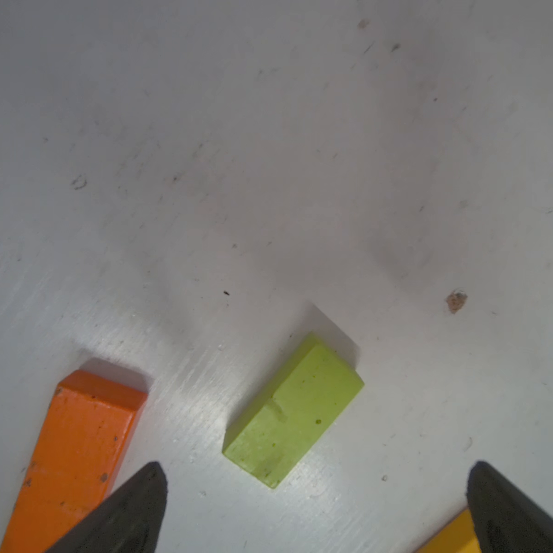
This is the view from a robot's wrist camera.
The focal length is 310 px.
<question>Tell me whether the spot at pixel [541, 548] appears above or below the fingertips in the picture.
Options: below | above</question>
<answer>below</answer>
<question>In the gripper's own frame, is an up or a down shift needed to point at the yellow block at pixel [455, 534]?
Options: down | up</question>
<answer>down</answer>
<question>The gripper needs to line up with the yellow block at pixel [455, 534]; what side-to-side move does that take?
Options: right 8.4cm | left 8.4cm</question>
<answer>right 8.4cm</answer>
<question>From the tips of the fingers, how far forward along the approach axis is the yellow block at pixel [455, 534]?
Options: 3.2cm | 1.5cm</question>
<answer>3.2cm</answer>
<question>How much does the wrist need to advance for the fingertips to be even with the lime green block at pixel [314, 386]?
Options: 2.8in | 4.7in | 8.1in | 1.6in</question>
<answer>1.6in</answer>
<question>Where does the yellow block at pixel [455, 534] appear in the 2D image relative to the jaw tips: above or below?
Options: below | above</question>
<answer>below</answer>
